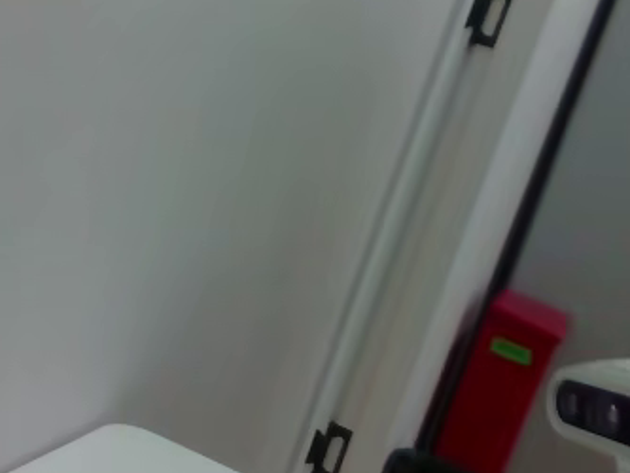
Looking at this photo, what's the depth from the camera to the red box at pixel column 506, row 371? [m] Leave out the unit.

2.766

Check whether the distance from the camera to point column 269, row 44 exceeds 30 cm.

Yes

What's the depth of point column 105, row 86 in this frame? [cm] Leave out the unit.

60.8

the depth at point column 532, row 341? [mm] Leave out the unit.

2750

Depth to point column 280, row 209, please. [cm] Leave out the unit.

98.1

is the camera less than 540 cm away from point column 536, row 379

Yes

